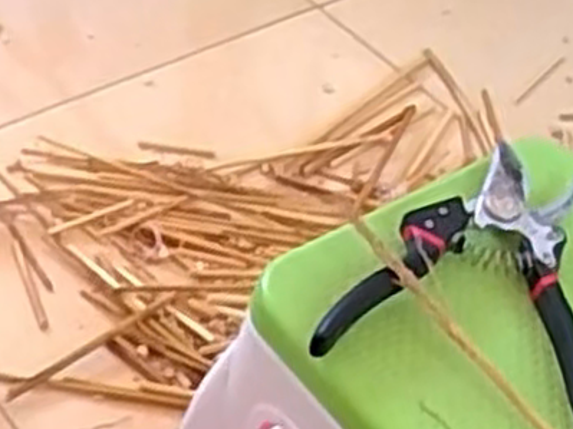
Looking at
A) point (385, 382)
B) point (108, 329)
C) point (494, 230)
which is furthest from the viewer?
point (108, 329)

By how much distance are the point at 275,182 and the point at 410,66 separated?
260mm

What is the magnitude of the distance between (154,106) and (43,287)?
0.268 meters

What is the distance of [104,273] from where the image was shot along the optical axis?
3.212ft

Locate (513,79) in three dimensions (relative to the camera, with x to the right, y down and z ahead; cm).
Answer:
(26.2, -15.6, 123.4)

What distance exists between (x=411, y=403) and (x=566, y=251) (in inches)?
5.40

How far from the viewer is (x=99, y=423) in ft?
2.848

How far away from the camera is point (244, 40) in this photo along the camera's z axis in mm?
1231

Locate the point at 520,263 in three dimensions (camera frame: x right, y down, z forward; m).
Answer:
(0.123, 0.026, 0.564)

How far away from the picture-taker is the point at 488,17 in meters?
1.313

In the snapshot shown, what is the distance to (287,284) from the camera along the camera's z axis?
1.814 ft

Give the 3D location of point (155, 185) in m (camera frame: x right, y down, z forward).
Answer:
(-0.128, -0.028, 1.053)

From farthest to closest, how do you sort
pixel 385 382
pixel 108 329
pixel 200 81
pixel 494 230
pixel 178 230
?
pixel 200 81 > pixel 178 230 > pixel 108 329 > pixel 494 230 > pixel 385 382

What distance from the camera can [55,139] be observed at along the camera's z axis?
110.2 cm

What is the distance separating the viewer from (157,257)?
39.13 inches

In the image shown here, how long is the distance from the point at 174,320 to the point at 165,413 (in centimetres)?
9.0

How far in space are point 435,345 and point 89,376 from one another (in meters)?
0.451

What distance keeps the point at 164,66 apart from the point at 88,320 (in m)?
0.360

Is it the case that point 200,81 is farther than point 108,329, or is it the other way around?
point 200,81

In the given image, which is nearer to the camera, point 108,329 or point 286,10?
point 108,329

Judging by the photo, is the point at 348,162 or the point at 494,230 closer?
the point at 494,230

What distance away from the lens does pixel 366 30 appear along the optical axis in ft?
4.124

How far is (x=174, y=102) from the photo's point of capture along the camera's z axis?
1153 millimetres
